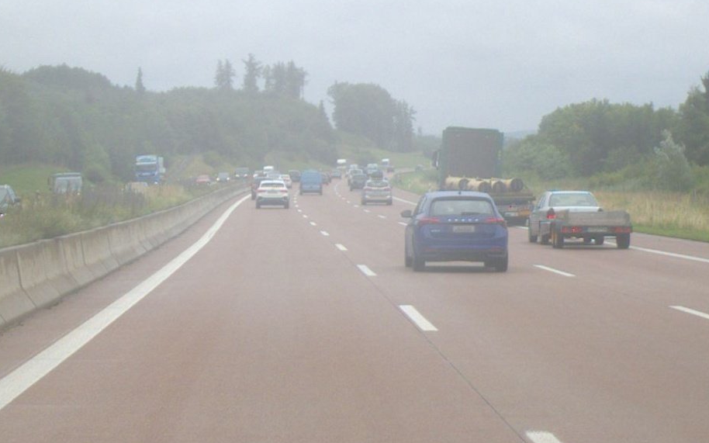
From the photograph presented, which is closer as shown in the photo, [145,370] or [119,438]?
[119,438]

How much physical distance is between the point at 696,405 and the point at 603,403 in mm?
660

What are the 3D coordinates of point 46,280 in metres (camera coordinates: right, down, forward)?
(-3.77, 0.72, 32.53)

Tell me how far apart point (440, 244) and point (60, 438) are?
30178 mm

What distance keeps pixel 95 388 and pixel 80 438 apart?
396cm

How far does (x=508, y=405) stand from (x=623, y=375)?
3.49 meters

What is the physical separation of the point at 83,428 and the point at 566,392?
4550 millimetres

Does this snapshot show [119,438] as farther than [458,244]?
No

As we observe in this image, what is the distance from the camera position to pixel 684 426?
56.7 ft

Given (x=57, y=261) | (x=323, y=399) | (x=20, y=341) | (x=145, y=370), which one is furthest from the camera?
(x=57, y=261)

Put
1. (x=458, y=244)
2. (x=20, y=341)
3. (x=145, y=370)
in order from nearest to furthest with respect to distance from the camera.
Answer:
(x=145, y=370) < (x=20, y=341) < (x=458, y=244)

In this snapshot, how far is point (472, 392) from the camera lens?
20.0m

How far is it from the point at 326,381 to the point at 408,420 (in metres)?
3.48

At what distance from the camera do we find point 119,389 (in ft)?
66.0

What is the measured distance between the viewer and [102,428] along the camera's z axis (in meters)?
16.9

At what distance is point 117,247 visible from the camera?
148ft

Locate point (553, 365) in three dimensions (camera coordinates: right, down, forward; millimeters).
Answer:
(1723, 1239, 23068)

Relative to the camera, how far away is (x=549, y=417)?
18034 millimetres

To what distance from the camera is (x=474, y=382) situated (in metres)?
21.0

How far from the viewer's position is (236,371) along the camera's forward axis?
2224cm

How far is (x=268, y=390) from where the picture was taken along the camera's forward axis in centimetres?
2013

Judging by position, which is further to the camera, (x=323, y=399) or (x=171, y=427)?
(x=323, y=399)

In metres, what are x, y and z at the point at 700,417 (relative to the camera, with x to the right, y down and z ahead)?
(2.35, 1.32, 18.11)
